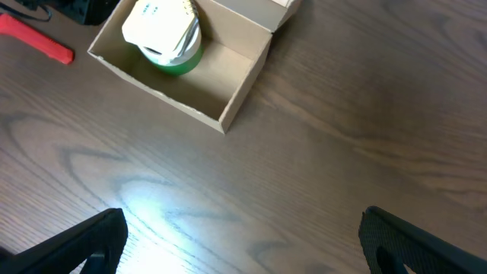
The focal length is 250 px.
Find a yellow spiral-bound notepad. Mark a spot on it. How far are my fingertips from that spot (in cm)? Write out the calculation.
Where the fingertips would meet: pixel (240, 226), depth: about 9.5 cm
Yellow spiral-bound notepad: pixel (160, 22), depth: about 30.9 cm
Ahead = object depth - fingertip depth = 30.9 - 9.5 = 21.4 cm
Right of the fingertips: about -10.2 cm
Down from the fingertips: about -17.7 cm
Total distance = sqrt(ahead^2 + right^2 + down^2) = sqrt(21.4^2 + (-10.2)^2 + (-17.7)^2) = 29.6 cm
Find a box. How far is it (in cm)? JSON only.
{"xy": [207, 92], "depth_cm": 40.0}
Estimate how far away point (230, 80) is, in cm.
40.2
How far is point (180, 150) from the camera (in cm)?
38.9
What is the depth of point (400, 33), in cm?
41.8
